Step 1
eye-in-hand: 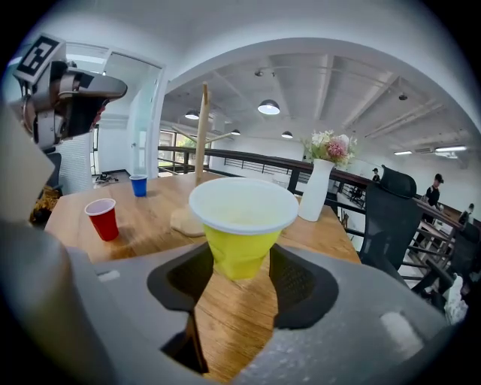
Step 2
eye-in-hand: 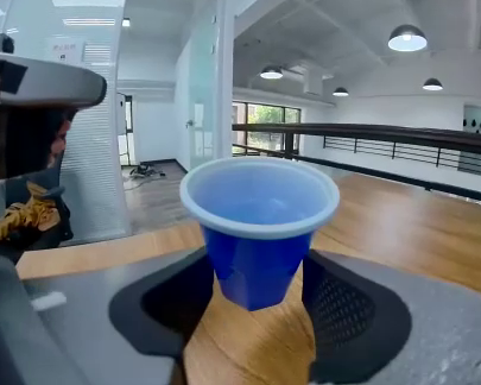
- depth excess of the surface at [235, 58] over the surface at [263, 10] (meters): 2.7
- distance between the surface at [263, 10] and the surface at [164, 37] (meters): 3.4
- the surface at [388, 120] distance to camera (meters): 4.5
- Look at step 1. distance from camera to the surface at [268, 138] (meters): 6.4
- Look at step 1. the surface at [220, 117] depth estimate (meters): 4.3
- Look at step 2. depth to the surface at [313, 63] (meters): 3.5
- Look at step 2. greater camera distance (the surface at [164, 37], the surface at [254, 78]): surface at [254, 78]
